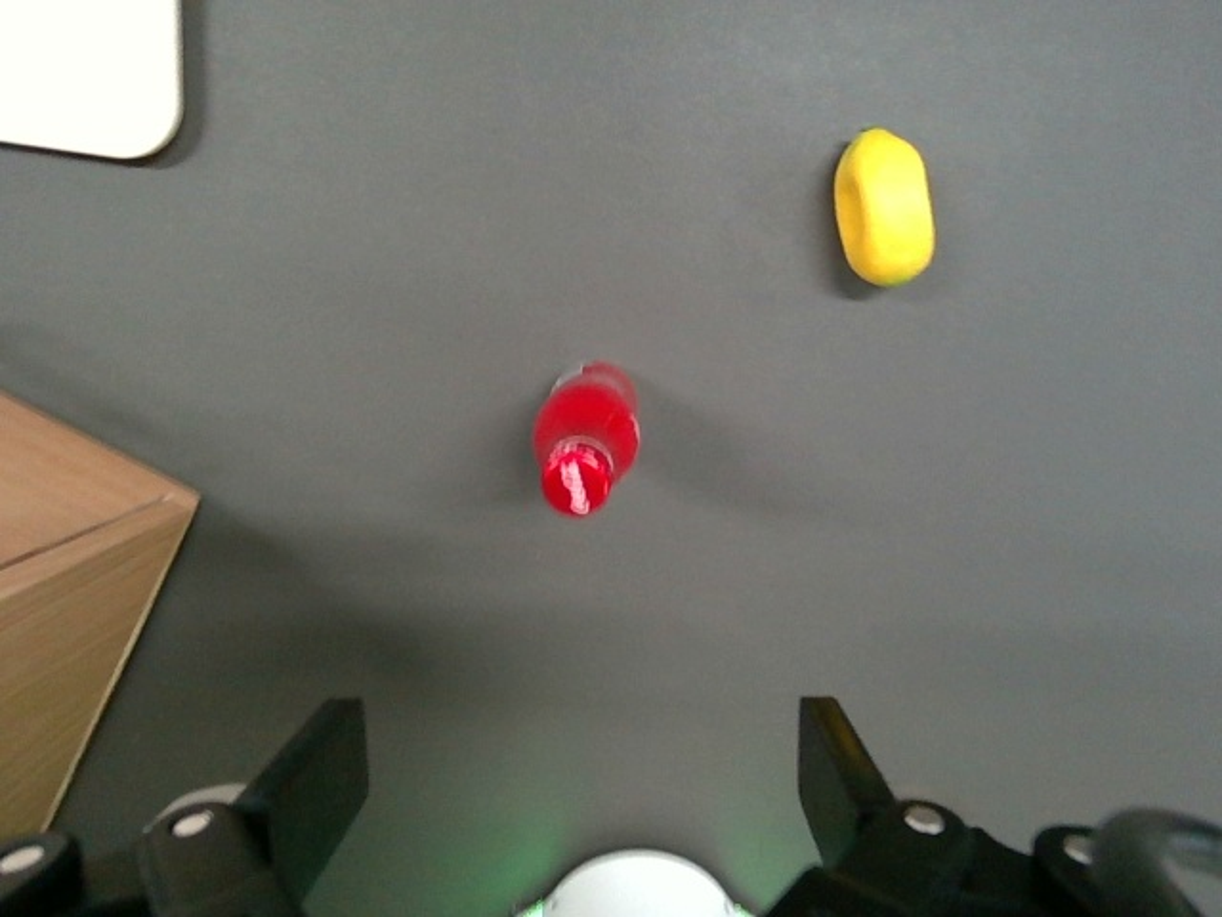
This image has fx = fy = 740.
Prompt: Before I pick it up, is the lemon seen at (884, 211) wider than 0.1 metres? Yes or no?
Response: No

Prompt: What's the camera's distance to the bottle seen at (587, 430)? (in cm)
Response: Somewhere near 32 centimetres.

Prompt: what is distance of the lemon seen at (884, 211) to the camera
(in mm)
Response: Maybe 389 millimetres.

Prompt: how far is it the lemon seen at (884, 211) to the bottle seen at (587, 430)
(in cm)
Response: It comes to 21 centimetres.

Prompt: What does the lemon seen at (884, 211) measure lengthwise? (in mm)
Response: Looks like 85 millimetres.

